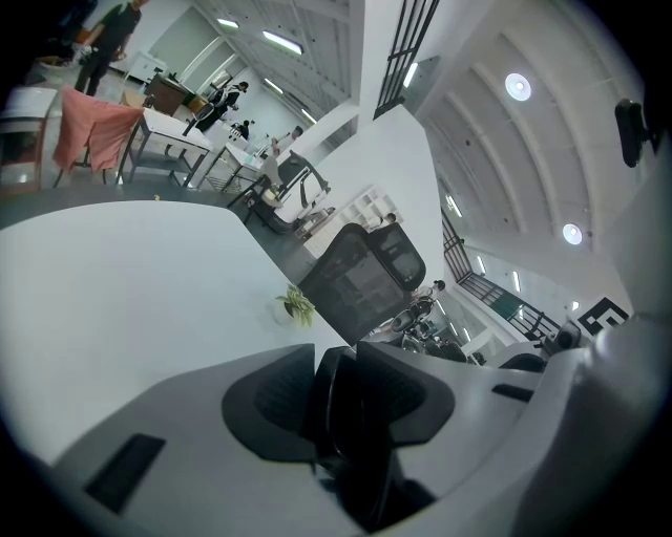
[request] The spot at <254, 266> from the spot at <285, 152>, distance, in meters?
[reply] 2.520 m
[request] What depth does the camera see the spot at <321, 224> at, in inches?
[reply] 121.0 in
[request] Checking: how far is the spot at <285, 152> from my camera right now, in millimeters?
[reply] 2113 mm
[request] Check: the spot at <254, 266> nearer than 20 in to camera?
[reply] yes
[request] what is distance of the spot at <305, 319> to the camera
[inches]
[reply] 12.0 in
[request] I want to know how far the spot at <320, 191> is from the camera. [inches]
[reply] 88.8 in
